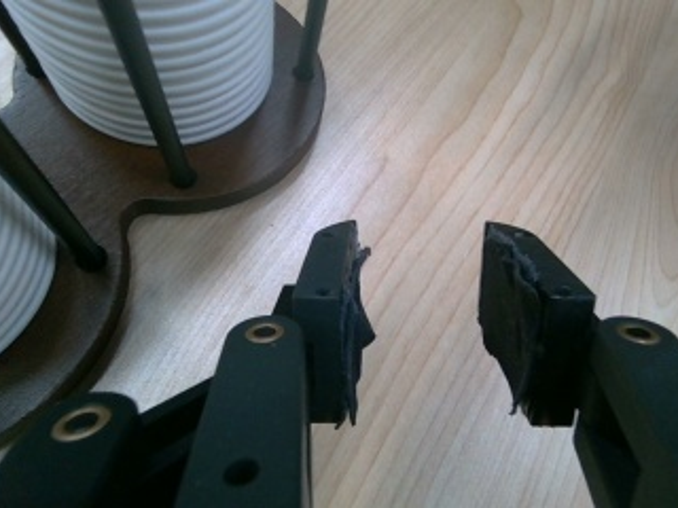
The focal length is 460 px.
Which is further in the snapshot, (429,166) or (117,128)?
(429,166)

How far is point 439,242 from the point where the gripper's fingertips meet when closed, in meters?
0.069

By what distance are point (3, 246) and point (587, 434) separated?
13.1cm

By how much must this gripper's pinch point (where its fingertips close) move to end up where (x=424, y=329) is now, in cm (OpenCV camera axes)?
(1.2, 1.9, 5.1)

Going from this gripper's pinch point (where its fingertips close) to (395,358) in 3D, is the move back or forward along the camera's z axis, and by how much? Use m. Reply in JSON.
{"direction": "forward", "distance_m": 0.045}

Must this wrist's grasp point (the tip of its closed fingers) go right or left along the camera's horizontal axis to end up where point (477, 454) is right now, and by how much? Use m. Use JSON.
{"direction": "right", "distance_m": 0.028}

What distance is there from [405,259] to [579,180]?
94 mm

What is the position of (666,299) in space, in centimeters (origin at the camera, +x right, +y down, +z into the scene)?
(13.8, 1.9, 18.3)

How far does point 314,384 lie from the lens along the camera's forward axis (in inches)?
3.17

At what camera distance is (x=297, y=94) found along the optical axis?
18.0cm

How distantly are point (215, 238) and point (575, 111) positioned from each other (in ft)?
0.583

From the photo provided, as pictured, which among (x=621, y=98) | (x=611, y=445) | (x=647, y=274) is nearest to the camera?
(x=611, y=445)

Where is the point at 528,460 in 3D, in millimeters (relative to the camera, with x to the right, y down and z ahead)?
(64, 70, 151)

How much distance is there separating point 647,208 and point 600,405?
0.171 meters

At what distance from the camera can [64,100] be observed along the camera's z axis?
0.156 metres

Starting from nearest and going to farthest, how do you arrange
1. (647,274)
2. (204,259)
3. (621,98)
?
(204,259) < (647,274) < (621,98)

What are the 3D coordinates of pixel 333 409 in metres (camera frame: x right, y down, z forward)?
(-0.001, 0.027, 0.081)

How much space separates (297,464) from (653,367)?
1.95 inches

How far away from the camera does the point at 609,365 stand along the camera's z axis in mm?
64

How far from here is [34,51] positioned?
0.467ft

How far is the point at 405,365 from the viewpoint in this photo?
15.7 centimetres

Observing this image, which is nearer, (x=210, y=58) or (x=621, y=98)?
(x=210, y=58)

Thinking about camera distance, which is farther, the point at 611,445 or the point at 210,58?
the point at 210,58

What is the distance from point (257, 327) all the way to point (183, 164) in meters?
0.089

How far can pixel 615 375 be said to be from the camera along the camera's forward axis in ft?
0.203

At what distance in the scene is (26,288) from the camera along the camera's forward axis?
0.127 m

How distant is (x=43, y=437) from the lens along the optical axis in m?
0.057
